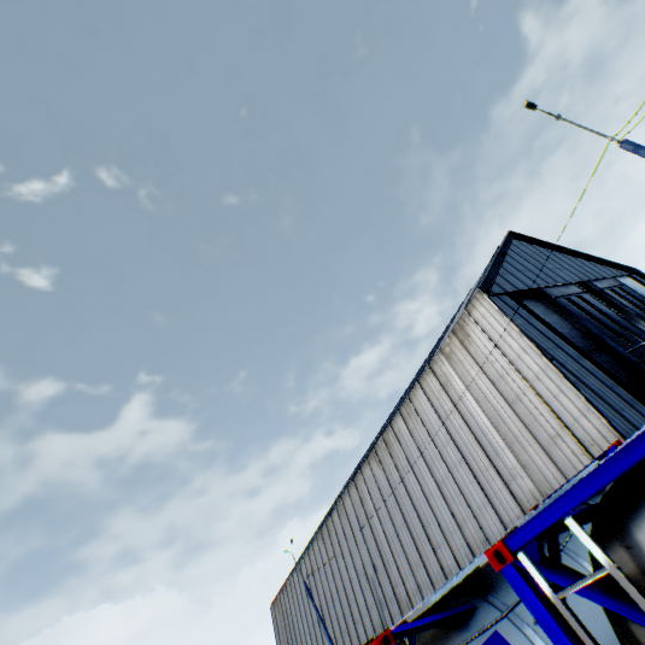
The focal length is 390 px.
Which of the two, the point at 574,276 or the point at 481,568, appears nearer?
the point at 481,568

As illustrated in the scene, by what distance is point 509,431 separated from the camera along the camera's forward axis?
17709mm

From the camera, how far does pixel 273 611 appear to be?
155 ft

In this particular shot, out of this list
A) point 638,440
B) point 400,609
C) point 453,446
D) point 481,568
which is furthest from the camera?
point 400,609

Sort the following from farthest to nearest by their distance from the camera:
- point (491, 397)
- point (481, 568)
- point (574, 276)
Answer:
point (574, 276) → point (491, 397) → point (481, 568)

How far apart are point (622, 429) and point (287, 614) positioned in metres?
41.9

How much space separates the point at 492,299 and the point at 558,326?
457 cm

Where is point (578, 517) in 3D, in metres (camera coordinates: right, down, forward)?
(2.00, 1.52, 3.03)

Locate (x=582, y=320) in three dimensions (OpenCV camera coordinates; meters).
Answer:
(14.29, -0.16, 20.60)

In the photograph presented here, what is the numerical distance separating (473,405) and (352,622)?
2195 centimetres

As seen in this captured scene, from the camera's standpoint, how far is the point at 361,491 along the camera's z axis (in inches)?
1168

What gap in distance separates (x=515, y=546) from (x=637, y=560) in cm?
69

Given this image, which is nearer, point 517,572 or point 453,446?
point 517,572

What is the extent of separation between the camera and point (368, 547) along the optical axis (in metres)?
28.6

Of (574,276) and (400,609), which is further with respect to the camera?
(574,276)

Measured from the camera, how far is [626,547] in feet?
7.50

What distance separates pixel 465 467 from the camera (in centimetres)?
2011

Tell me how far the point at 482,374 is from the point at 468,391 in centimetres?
137

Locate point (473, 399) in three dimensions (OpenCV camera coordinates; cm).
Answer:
(777, 391, 1970)

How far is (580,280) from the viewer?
86.6 feet

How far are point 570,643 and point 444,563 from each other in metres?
22.6

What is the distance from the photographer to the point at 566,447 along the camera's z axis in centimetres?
1529

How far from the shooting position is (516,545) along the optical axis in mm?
2674
